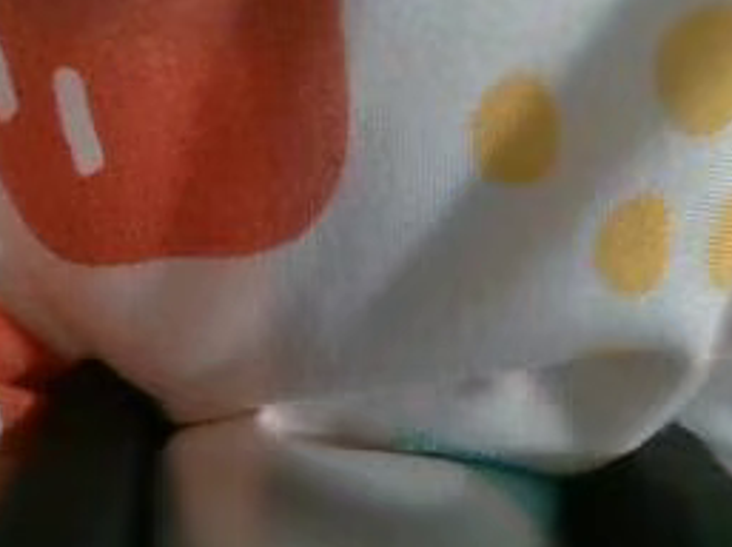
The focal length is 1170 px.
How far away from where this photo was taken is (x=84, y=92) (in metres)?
0.066

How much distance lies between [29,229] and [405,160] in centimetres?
2.6

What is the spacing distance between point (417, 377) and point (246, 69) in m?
0.025

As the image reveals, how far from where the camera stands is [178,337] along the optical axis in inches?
3.10

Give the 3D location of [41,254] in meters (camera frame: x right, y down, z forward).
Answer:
(-0.022, -0.001, 0.076)

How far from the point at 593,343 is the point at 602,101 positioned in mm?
17

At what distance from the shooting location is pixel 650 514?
0.257 feet

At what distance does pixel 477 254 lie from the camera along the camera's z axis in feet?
0.232

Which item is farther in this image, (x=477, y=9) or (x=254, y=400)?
(x=254, y=400)

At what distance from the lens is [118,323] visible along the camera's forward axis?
0.079 meters

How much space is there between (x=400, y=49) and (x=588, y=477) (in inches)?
1.40

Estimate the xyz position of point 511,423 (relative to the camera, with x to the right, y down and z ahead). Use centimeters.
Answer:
(1.0, 1.0, 8.0)

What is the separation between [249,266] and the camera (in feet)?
0.239

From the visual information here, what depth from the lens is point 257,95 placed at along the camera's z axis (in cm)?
6.5

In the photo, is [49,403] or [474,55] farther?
[49,403]

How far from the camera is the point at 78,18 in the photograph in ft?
0.206

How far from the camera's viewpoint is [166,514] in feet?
0.262

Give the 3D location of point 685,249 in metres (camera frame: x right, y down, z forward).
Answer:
(0.018, -0.001, 0.069)

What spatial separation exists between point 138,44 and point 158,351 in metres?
0.025
